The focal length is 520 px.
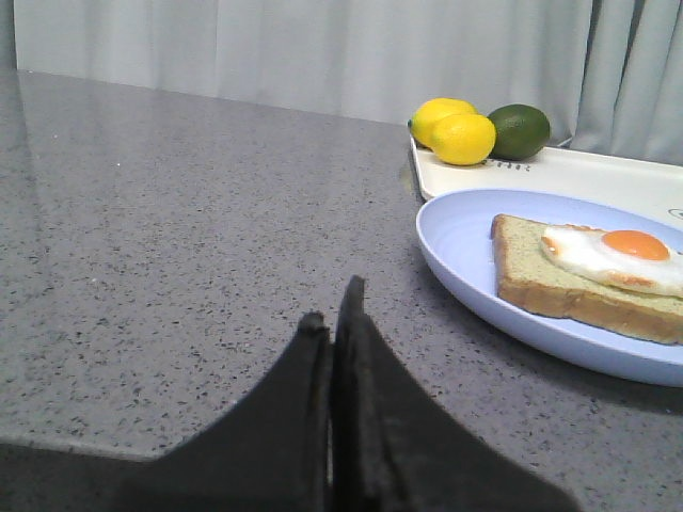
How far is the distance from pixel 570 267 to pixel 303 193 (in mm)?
228

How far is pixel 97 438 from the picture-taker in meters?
0.19

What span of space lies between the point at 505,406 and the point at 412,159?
403 mm

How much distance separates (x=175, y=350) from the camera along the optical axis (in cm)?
24.1

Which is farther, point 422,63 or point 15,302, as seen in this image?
point 422,63

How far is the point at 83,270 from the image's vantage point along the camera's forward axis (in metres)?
0.29

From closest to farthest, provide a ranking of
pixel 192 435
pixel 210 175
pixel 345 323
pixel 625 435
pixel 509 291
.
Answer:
pixel 345 323 → pixel 192 435 → pixel 625 435 → pixel 509 291 → pixel 210 175

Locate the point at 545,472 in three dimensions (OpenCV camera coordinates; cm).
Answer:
(7.8, 9.2, 20.3)

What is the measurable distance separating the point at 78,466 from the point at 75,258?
15.1 cm

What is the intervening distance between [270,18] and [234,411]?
0.73m

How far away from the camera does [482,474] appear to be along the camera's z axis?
6.2 cm

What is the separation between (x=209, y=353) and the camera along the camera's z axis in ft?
0.79

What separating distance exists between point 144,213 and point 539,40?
597mm

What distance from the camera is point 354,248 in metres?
0.37

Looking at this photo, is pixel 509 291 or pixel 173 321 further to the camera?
pixel 509 291

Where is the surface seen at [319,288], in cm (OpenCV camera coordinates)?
(-1.3, 3.3, 30.8)

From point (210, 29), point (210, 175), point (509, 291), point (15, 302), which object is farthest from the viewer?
point (210, 29)

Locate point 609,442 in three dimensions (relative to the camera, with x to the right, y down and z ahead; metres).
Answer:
(0.113, 0.088, 0.222)

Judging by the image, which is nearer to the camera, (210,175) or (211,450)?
(211,450)

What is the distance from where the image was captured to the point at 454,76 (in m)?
0.75

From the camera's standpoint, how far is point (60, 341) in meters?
0.24

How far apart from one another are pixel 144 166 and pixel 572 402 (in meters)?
0.38

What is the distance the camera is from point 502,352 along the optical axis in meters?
0.27
